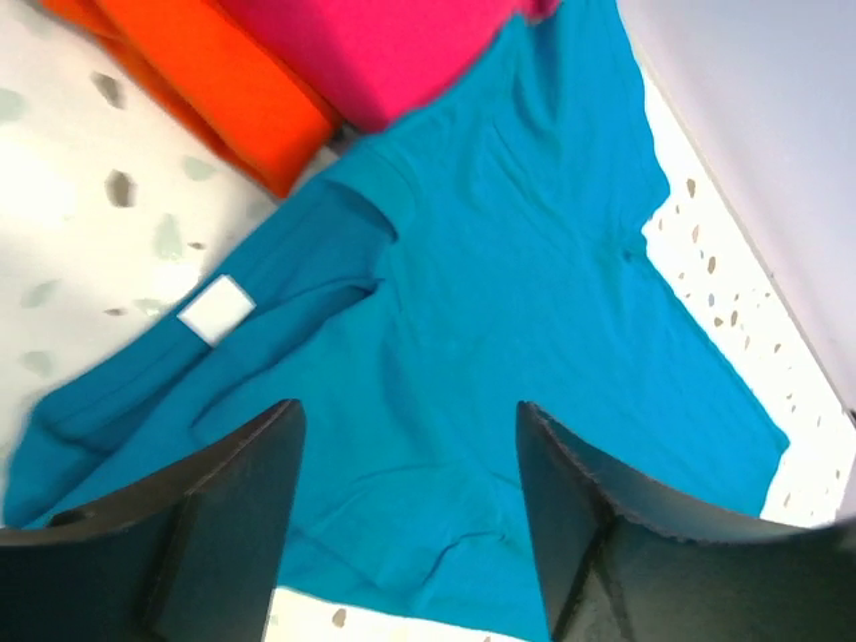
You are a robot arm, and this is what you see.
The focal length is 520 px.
### Verify: width of the white tag > 1.5 inches?
No

### Depth to the cloth located at (236, 96), please.
8.0 inches

### Now determine: the teal blue t-shirt or the white tag, which is farther from the camera?
The teal blue t-shirt

### The white tag located at (221, 306) from the teal blue t-shirt located at (459, 273), distance?
5.3 inches

